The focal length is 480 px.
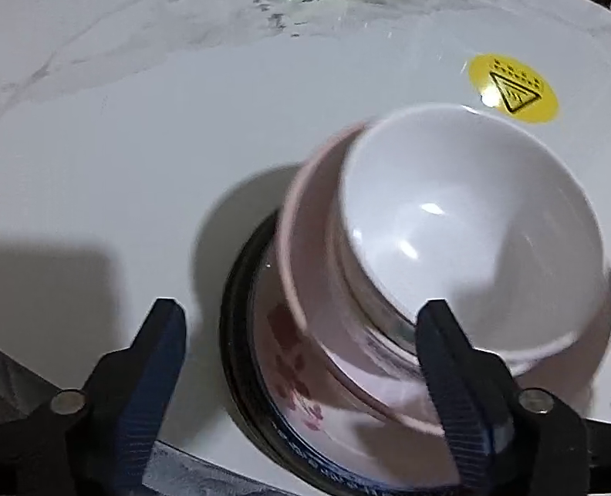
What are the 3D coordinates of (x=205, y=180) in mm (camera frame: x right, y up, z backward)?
(-67, 44, -310)

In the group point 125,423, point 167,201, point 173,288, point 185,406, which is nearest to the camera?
point 125,423

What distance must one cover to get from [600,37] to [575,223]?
19.61 inches

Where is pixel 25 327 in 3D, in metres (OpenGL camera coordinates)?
(-0.163, -0.052, -0.243)

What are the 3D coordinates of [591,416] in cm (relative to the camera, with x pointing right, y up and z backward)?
(18.4, -11.6, -25.5)

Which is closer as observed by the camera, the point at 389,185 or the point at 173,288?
the point at 389,185

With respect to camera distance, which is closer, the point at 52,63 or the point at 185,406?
the point at 185,406

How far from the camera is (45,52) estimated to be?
0.357 metres

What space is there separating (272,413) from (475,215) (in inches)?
5.15

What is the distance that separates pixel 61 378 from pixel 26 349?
0.029 m

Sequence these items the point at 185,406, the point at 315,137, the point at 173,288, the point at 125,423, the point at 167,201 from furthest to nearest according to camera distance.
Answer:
the point at 315,137 > the point at 167,201 > the point at 173,288 > the point at 185,406 > the point at 125,423

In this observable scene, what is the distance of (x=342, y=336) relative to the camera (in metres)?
0.182

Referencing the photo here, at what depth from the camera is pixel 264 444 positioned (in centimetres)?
23.3

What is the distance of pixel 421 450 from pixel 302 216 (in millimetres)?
130

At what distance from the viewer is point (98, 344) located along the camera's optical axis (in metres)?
0.247

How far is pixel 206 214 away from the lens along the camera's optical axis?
29.8 cm

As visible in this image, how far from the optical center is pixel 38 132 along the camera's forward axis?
31.3cm

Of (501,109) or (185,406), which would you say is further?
(501,109)

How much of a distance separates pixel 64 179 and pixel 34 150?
0.042 metres

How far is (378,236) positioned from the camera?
20.9cm

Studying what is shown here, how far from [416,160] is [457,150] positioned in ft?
0.068

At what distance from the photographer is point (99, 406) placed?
78 millimetres

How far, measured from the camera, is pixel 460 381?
8.9 cm
